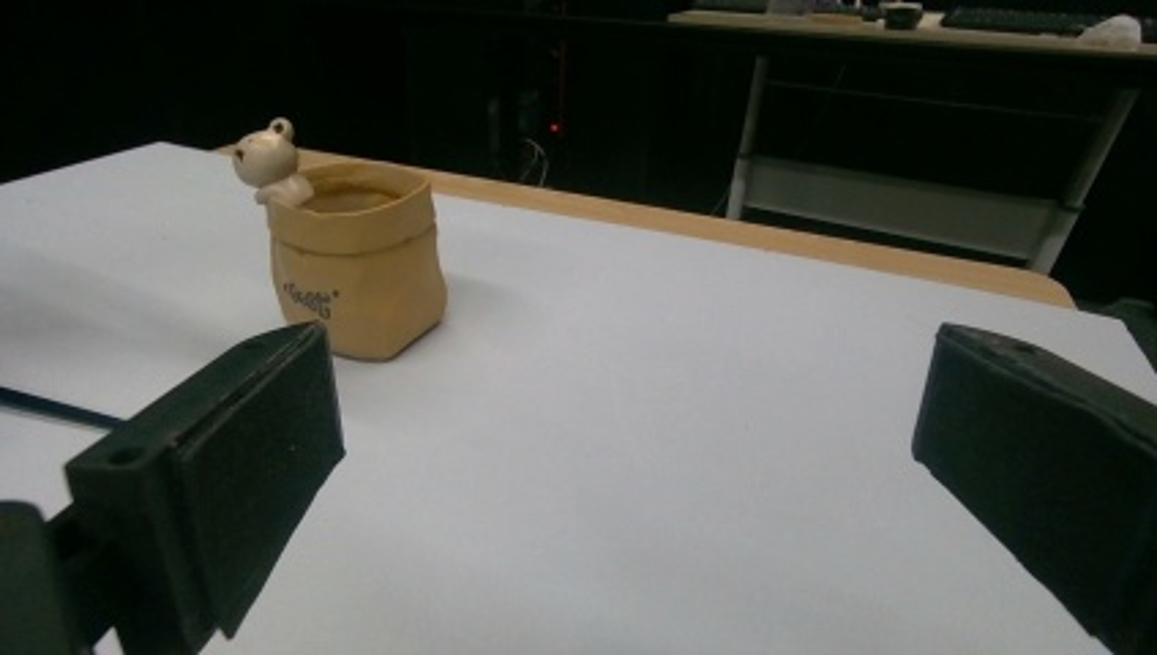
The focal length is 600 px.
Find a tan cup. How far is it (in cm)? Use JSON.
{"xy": [358, 279], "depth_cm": 26.2}
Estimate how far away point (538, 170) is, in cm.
200.4
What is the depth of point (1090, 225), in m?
1.318
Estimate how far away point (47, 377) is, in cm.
27.7
